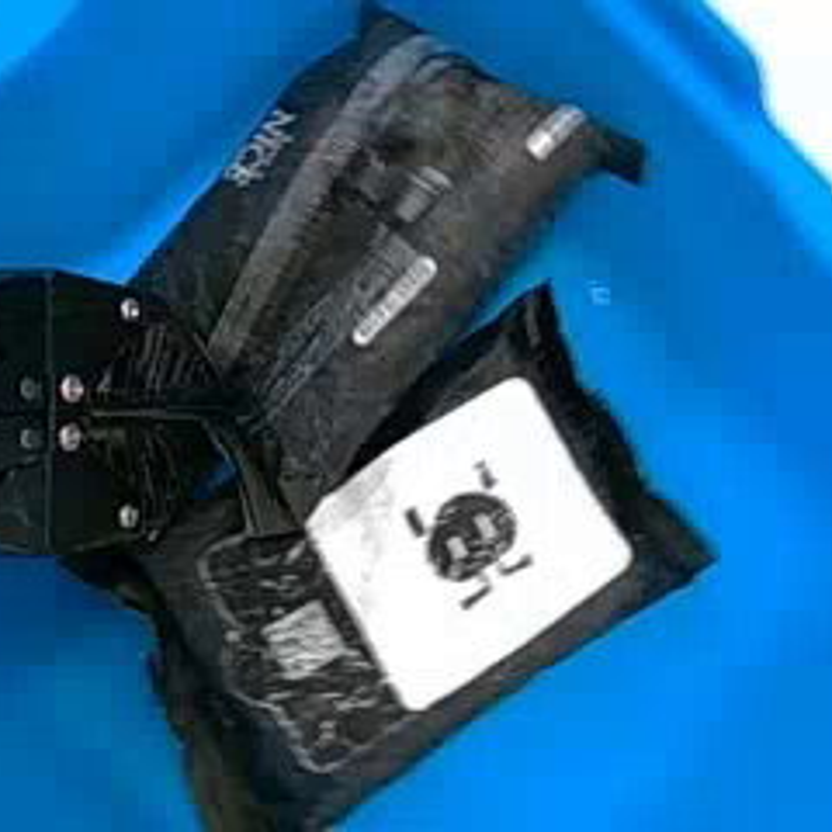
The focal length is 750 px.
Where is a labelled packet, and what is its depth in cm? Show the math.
Location: (490, 546)
Endpoints: (177, 723), (621, 434)
Size in the image = √((621 − 177)² + (723 − 434)²) = 530 px
Real size ≈ 13.6 cm
Depth = focal length × real size ÷ size in the image = 750 × 13.6 ÷ 530 = 19.2 cm
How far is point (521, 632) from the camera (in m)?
0.194
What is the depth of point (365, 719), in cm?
18.4
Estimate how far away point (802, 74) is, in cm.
25.0
